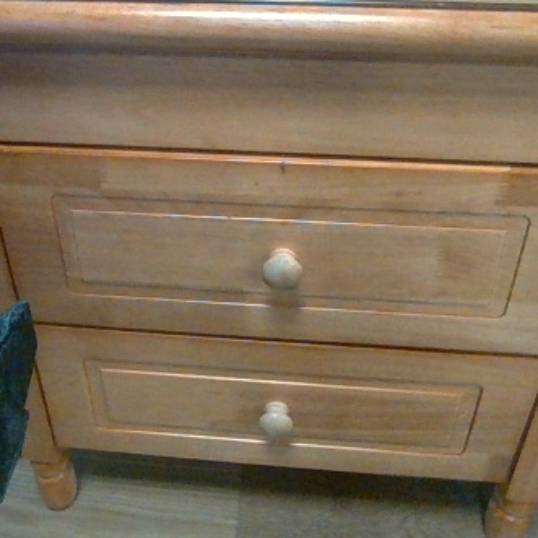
<question>What's the fingertip-to-target distance if the target is the round pale knob located at 280,267 in centimetres?</question>
<answer>30.3</answer>
